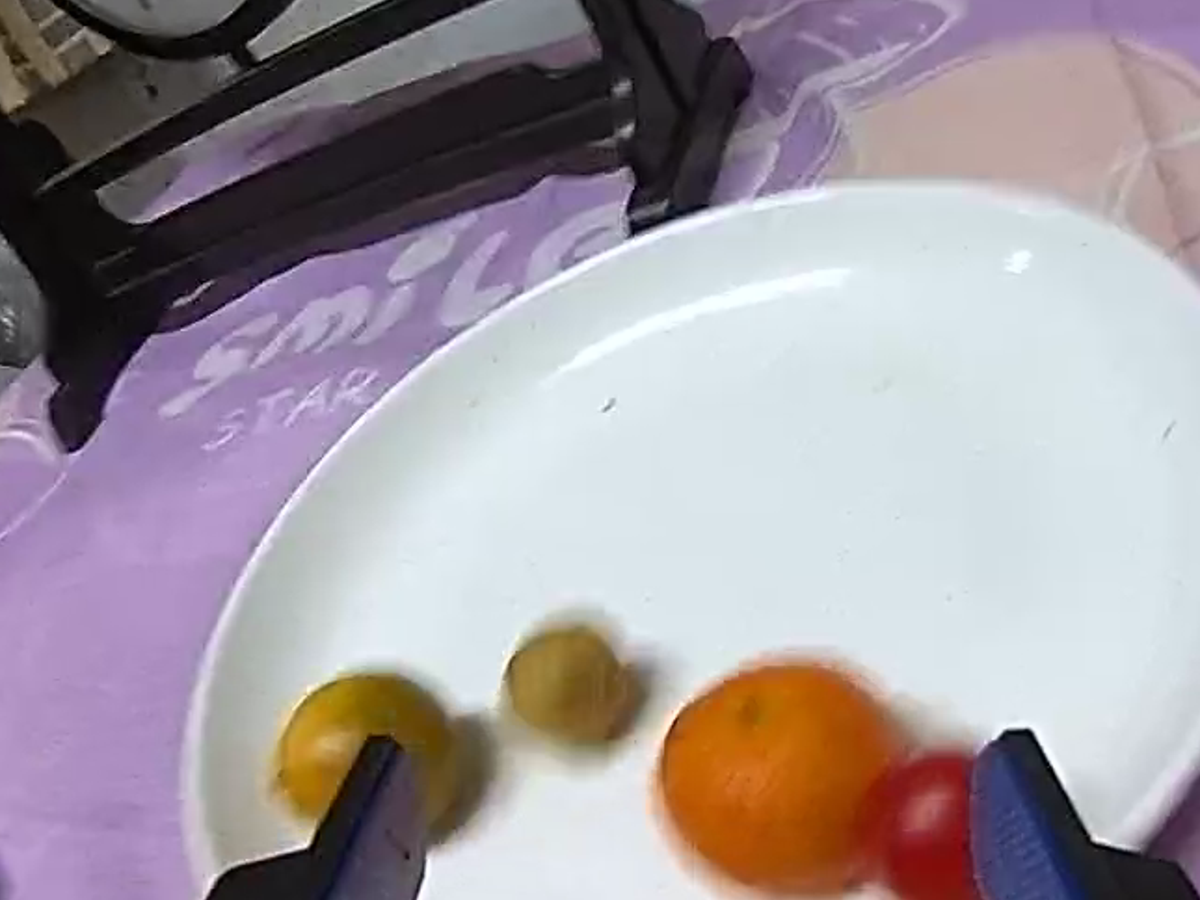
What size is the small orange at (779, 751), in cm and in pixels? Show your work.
Actual size ≈ 3.9 cm
Edges: (739, 882), (808, 662)
Size in pixels = √((808 − 739)² + (882 − 662)²) = 231 px
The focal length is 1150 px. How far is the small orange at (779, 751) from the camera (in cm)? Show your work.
Distance = focal length × actual size ÷ size in pixels = 1150 × 3.9 ÷ 231 = 19.4 cm
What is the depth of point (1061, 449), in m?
0.251
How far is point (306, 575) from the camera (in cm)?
30.0
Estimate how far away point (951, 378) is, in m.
0.281
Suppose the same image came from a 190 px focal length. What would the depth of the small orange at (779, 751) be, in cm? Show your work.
Distance = focal length × actual size ÷ size in pixels = 190 × 3.9 ÷ 231 = 3.2 cm
